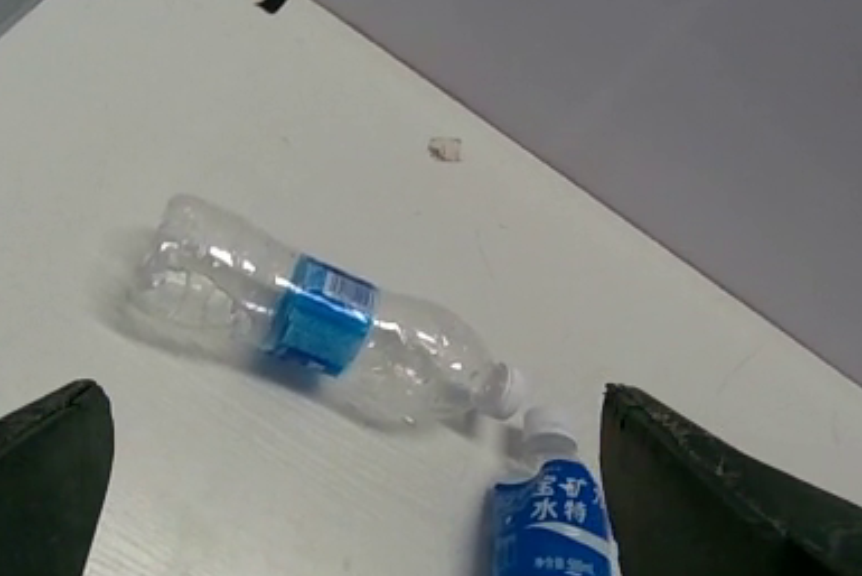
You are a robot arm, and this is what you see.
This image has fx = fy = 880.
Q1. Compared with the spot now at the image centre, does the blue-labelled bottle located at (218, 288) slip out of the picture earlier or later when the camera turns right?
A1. earlier

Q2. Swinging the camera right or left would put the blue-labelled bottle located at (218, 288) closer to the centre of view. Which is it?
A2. left

